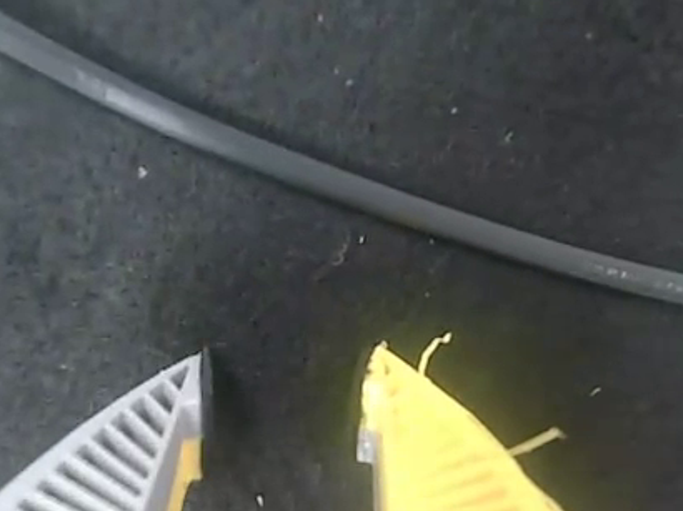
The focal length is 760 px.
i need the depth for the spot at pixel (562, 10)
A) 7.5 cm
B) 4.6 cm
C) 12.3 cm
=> C
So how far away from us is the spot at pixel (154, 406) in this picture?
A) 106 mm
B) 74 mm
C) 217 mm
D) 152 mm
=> A
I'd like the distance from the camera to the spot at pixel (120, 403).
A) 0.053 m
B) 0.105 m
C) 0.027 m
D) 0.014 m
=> B
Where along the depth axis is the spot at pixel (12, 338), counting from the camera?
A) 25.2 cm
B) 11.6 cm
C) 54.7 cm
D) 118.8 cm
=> B
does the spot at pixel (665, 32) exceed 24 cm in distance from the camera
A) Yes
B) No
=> B
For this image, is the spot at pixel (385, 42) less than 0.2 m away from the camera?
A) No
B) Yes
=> B
